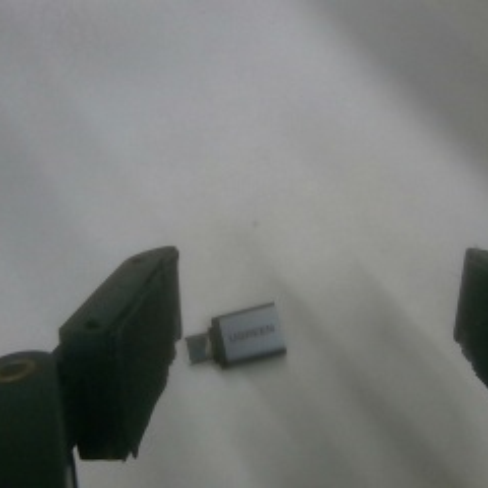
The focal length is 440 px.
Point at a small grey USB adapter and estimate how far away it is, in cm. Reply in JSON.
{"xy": [245, 338], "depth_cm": 11.9}
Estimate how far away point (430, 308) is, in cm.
12.9
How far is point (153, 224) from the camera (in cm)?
13.9
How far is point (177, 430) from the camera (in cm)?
11.9
